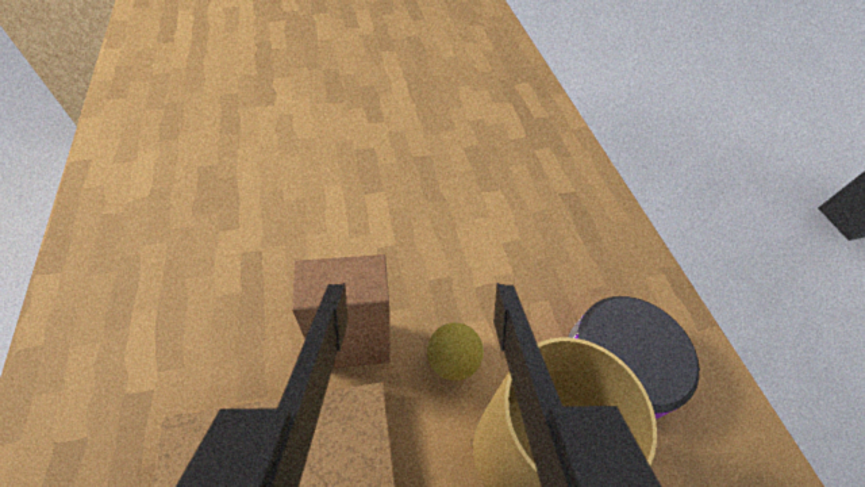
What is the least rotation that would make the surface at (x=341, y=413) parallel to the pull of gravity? About 90 degrees.
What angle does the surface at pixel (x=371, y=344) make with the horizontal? About 90 degrees.
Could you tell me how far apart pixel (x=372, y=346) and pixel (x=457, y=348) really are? About 6 centimetres.
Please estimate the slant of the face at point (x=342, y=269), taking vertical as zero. About 90 degrees.
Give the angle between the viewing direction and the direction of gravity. About 35 degrees.
